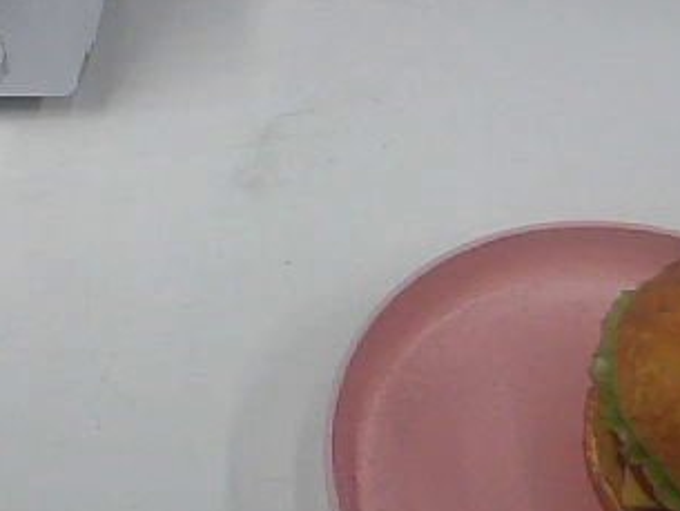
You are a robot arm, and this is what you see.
the pink plate seen at x=458, y=460 observed depth:
39.6 centimetres
viewer distance to pixel x=647, y=355:
33.2 centimetres
measured depth of pixel x=382, y=463:
39.5 centimetres
farther from camera (pixel x=154, y=137 vs pixel x=297, y=454):
pixel x=154, y=137
pixel x=121, y=458 z-depth:
40.3 centimetres
pixel x=132, y=364 distance from lens:
43.2 centimetres
